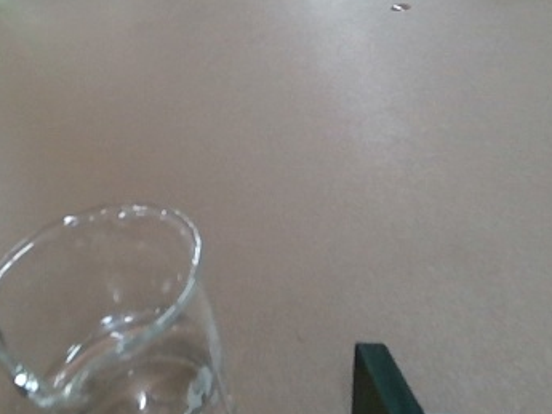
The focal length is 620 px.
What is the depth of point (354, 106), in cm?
28.5
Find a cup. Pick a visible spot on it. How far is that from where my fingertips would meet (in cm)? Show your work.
Where the fingertips would meet: pixel (177, 354), depth ~ 16.4 cm
Cup: pixel (95, 317), depth ~ 18.3 cm
Ahead = object depth - fingertip depth = 18.3 - 16.4 = 1.9 cm
Right of the fingertips ~ -2.6 cm
Down from the fingertips ~ -0.4 cm
Distance = sqrt(ahead**2 + right**2 + down**2) = sqrt(1.9**2 + (-2.6)**2 + (-0.4)**2) = 3.2 cm
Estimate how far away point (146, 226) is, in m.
0.20
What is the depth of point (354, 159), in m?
0.25
